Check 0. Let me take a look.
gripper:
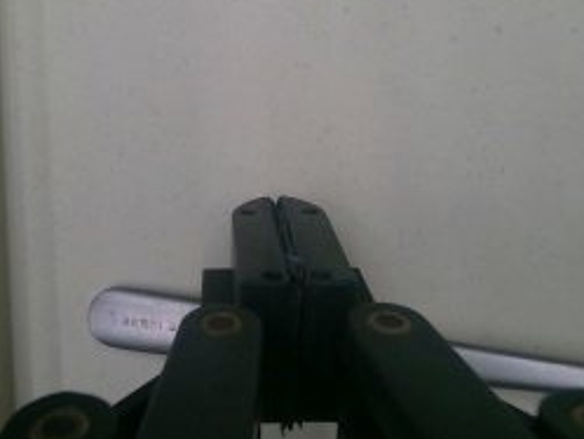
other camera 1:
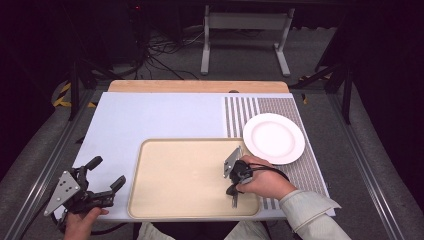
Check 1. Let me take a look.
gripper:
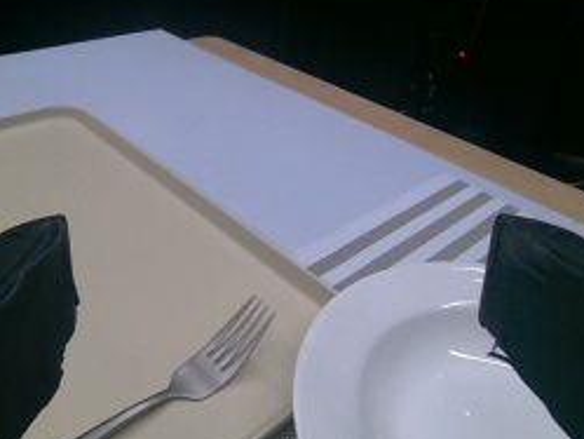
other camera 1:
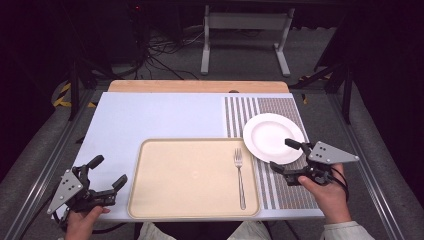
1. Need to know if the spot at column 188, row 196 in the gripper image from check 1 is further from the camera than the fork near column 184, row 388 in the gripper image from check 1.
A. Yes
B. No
A
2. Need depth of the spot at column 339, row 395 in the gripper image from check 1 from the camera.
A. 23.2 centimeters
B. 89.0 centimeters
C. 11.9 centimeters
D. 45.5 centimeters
A
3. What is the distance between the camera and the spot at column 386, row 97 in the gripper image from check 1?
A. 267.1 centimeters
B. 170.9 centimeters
B
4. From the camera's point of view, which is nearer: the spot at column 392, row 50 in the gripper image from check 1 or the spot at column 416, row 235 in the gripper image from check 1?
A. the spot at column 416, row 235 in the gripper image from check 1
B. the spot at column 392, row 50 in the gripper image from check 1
A
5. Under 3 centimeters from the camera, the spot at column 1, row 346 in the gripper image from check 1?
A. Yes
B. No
B
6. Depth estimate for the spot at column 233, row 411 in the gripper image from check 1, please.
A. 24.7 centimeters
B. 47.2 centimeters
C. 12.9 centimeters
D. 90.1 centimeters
A
